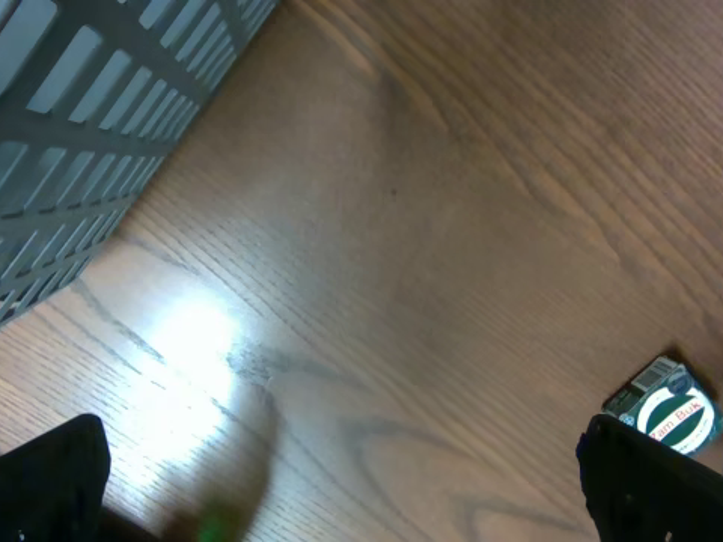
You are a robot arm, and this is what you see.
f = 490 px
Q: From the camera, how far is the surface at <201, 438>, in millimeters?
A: Depth: 361 millimeters.
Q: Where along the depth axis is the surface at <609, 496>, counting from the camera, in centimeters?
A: It's about 8.4 centimeters away.
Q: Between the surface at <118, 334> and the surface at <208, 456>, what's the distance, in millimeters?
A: It comes to 114 millimeters.
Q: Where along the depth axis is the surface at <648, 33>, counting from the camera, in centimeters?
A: 34.5 centimeters from the camera.
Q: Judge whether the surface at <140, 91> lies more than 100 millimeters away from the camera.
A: Yes
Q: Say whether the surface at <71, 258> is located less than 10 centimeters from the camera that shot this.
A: No
